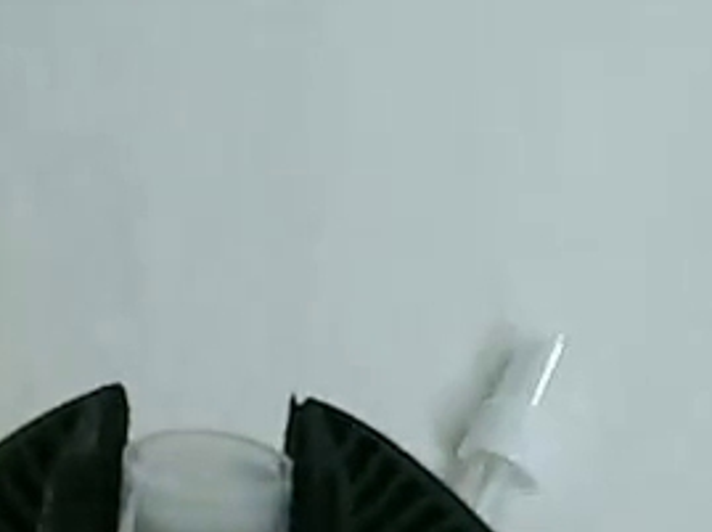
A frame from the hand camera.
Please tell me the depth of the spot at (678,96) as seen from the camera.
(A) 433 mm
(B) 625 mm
A
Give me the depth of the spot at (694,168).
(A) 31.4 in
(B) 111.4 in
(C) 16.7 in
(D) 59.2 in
C
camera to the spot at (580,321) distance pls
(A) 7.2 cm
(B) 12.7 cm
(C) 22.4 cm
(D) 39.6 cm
D
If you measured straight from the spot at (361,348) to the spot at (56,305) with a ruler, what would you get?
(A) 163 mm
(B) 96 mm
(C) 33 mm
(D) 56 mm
B
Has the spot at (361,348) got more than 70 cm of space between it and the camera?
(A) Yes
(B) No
B
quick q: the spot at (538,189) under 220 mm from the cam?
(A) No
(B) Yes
A
